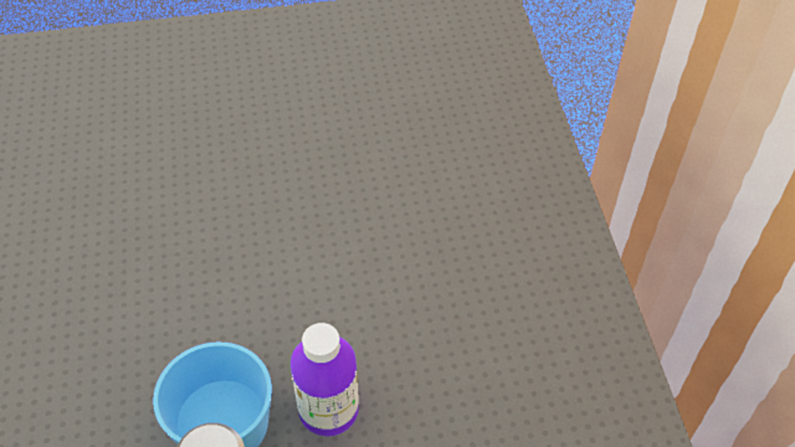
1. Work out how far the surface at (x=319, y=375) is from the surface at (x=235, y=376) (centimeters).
13.0
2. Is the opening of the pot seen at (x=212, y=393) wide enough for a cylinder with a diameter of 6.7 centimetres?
Yes
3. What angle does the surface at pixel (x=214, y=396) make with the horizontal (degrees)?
0
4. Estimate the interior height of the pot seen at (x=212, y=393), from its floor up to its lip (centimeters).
5.2
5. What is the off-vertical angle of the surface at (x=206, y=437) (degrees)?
90
